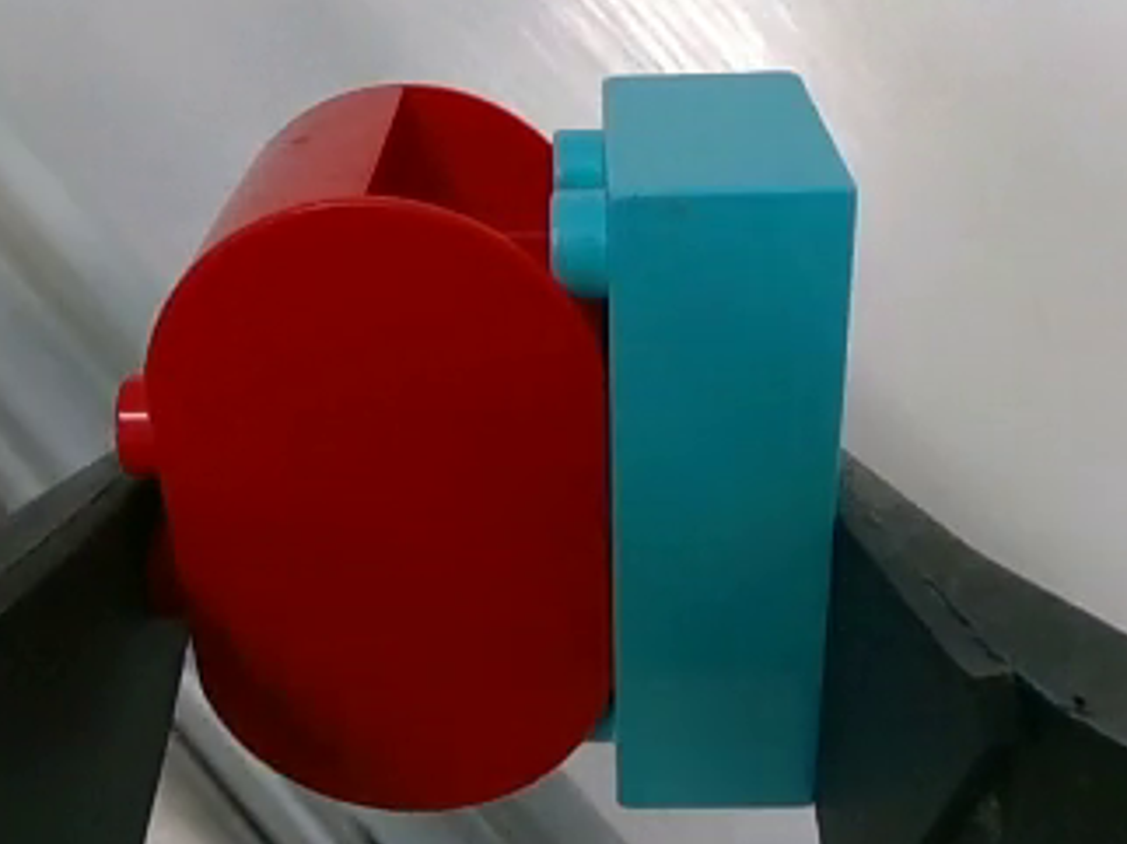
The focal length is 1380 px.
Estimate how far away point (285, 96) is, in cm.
28.2
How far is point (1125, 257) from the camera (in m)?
0.25
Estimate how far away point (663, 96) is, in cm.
12.9
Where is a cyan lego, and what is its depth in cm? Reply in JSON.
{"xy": [719, 471], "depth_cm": 11.4}
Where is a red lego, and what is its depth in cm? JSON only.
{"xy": [372, 509], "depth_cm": 11.7}
